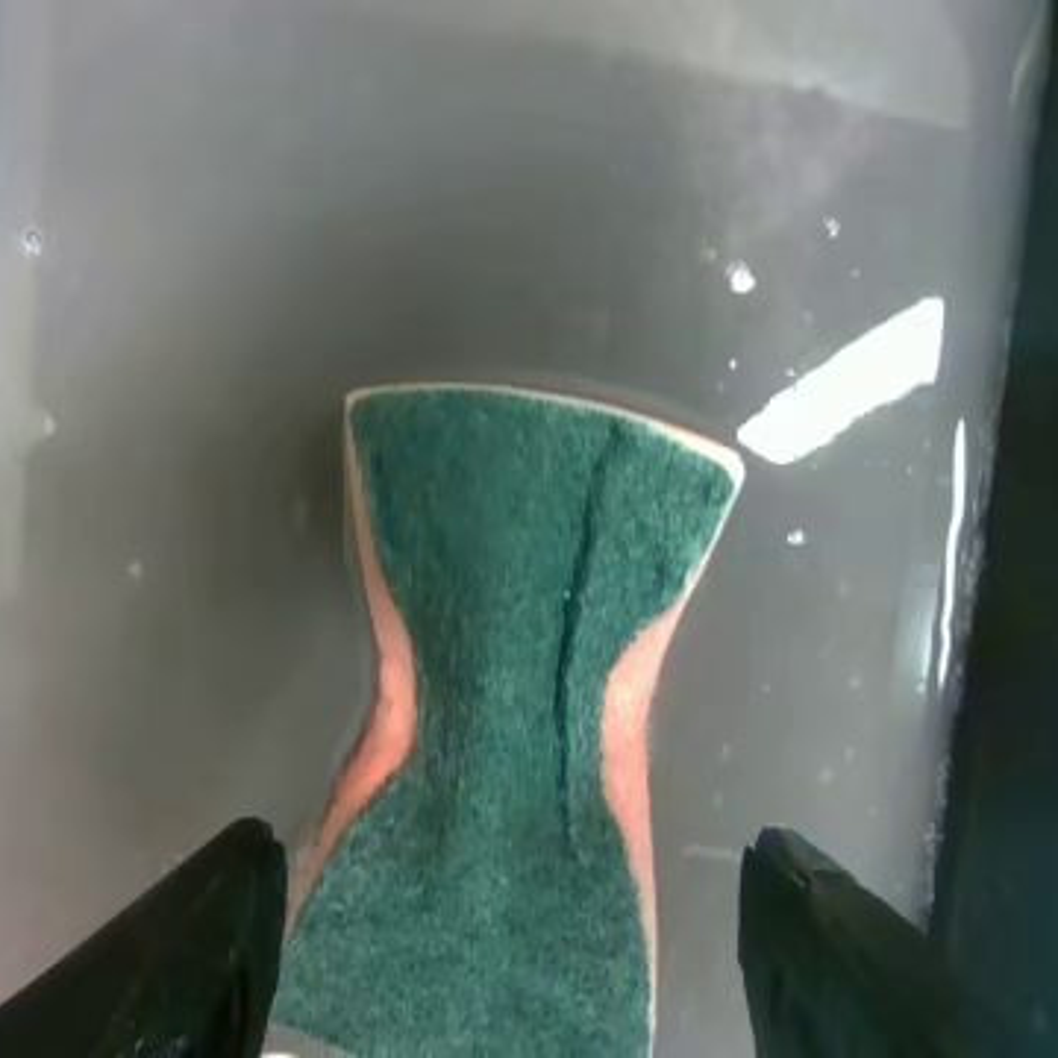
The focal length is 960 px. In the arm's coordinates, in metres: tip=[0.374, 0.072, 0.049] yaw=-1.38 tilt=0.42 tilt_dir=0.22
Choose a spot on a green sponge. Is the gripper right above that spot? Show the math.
Green sponge: pixel (527, 648)
Where the gripper would land: (507, 839)
Error right in the picture: about 0.002 m
Error up in the picture: about 0.021 m
Picture right, in the arm's axes = (cos(yaw), sin(yaw)) = (cos(-1.38), sin(-1.38)) = (0.190, -0.982)
Picture up, in the arm's axes = (-sin(yaw), cos(yaw)) = (0.982, 0.190)
Move = error right * picture right + error up * picture up = 0.002 * (0.190, -0.982) + 0.021 * (0.982, 0.190) = (0.021, 0.002) m
New position = tip + move = (0.374, 0.072) + (0.021, 0.002) = (0.395, 0.074) m
Length of the move = sqrt(0.021^2 + 0.002^2) = 0.021 m
Lined up (within 0.02 m)? 0.021 >= 0.02, so no
